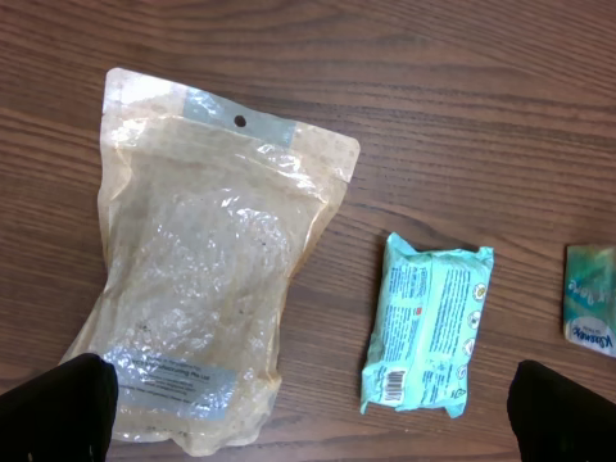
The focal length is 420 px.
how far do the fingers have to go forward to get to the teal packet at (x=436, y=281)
16.6 cm
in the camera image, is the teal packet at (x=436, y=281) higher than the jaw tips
yes
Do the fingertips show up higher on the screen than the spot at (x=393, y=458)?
yes
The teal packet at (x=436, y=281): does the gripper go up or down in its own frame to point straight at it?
down
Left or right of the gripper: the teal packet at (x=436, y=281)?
right
